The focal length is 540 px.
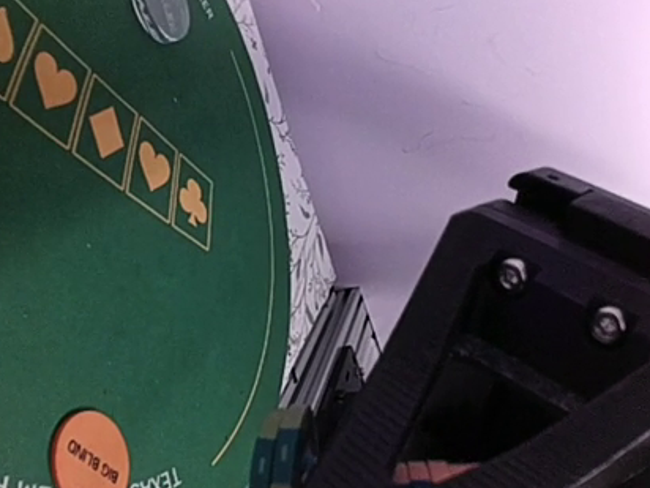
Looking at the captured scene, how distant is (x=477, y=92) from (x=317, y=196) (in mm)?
227

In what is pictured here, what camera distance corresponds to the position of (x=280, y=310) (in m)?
0.458

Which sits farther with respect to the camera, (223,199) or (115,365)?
(223,199)

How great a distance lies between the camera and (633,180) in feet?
1.867

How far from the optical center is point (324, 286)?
22.83 inches

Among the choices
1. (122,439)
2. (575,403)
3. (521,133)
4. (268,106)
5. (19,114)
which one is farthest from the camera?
(521,133)

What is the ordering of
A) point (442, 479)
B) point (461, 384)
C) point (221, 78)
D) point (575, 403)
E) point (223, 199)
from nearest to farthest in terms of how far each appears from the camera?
point (442, 479) < point (575, 403) < point (461, 384) < point (223, 199) < point (221, 78)

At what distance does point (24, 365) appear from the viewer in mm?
201

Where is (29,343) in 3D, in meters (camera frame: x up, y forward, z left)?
(-0.042, 0.206, 0.128)

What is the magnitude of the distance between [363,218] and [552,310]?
0.564 meters

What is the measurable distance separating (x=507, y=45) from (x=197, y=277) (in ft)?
1.378

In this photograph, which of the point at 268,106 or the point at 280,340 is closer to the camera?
the point at 280,340

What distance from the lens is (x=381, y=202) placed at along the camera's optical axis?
0.646m

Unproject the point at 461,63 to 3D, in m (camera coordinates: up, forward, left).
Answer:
(0.201, 0.563, -0.150)

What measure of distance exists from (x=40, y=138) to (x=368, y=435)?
0.745 feet

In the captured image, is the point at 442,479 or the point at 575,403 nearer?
the point at 442,479

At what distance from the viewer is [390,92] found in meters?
0.592

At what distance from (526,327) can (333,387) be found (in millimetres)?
446

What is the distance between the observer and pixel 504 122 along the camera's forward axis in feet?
1.898

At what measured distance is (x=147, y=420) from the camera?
0.267 metres

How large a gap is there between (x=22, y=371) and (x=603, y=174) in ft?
1.993

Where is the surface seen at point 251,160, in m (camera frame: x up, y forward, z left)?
(0.072, 0.461, 0.064)

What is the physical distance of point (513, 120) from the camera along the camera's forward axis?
1.888ft
